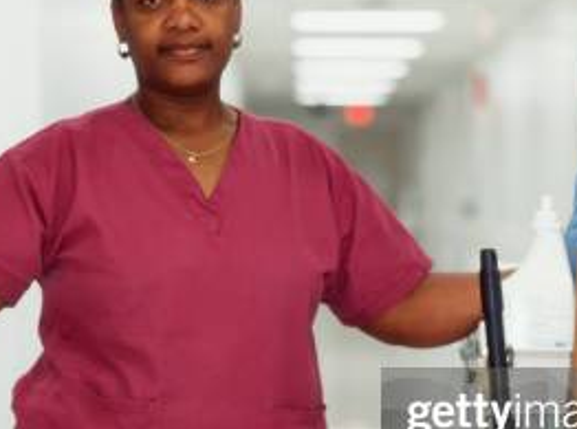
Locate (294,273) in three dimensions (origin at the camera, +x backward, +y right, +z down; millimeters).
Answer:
(-1609, 7, 72)

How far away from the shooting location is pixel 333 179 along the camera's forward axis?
1.73m

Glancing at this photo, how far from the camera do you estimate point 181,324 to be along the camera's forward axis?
5.08 ft

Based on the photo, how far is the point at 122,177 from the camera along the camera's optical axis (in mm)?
1613

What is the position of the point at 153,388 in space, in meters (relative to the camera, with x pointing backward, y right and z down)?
(-1.54, -0.16, 0.20)

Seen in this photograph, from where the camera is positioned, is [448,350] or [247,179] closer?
[247,179]

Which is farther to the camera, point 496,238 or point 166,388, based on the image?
point 496,238

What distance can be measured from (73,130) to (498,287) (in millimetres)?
580

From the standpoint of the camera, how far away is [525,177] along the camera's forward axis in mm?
9406

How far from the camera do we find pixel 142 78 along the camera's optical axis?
1667 mm

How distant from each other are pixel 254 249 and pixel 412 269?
282 millimetres

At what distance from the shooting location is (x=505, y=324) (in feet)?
6.15

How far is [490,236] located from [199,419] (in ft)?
32.4

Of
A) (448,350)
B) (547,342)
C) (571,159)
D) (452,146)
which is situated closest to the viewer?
(547,342)

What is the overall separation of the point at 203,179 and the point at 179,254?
13 cm

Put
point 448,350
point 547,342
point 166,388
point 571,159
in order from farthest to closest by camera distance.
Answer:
point 571,159 > point 448,350 > point 547,342 > point 166,388

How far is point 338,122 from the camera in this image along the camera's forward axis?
21.6 metres

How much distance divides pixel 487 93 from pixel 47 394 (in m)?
10.1

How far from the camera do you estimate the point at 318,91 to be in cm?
1486

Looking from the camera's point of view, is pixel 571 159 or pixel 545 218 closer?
pixel 545 218

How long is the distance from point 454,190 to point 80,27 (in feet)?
36.7

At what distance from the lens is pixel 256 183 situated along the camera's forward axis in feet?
5.39

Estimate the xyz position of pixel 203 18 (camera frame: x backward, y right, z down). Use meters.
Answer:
(-1.61, -0.10, -0.23)
